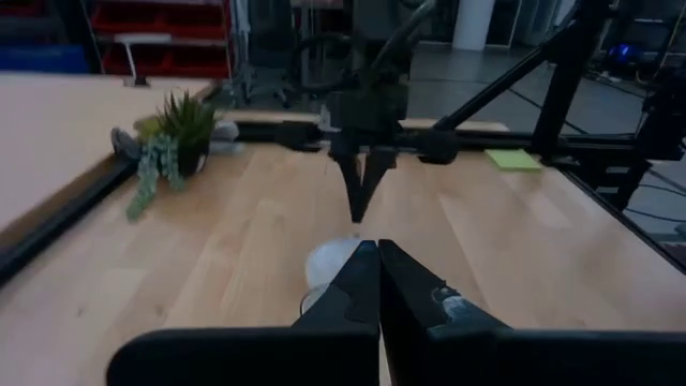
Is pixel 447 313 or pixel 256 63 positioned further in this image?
pixel 256 63

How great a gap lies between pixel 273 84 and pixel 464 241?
3185 millimetres

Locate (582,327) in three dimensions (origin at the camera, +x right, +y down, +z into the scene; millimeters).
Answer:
(222, 123, 321)

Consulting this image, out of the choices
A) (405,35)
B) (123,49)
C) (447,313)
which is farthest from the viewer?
(123,49)

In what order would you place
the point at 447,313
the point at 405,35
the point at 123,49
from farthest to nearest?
the point at 123,49 → the point at 405,35 → the point at 447,313

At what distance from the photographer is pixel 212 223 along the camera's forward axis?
426 mm

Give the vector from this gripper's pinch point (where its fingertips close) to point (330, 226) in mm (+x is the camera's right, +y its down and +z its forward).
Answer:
(-29, 20, 326)

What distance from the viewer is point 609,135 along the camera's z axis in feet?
2.348

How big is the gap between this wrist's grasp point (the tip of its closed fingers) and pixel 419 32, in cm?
25.4

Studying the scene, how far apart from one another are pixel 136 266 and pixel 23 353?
106 millimetres

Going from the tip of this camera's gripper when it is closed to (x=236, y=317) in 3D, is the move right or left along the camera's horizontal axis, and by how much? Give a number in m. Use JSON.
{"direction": "left", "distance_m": 0.108}

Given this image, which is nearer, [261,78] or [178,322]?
[178,322]

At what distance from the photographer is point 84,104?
0.777 meters

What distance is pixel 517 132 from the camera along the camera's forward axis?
710mm

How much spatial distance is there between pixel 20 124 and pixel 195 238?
0.541 meters

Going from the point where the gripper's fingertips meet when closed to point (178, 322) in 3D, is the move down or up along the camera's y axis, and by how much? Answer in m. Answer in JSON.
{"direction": "down", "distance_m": 0.091}

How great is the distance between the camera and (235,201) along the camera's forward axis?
1.547 ft

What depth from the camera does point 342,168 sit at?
14.64 inches

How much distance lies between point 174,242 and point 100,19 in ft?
11.051

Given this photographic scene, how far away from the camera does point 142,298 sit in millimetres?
320

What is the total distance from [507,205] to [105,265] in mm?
510

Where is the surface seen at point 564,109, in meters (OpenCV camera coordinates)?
(0.394, -0.155, 0.620)

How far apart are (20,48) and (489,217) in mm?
3417

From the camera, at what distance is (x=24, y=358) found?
0.265m

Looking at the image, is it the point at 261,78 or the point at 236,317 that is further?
the point at 261,78

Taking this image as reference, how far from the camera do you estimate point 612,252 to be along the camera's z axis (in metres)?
0.421

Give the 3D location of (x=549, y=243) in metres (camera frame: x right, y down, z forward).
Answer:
(0.255, 0.060, 0.431)
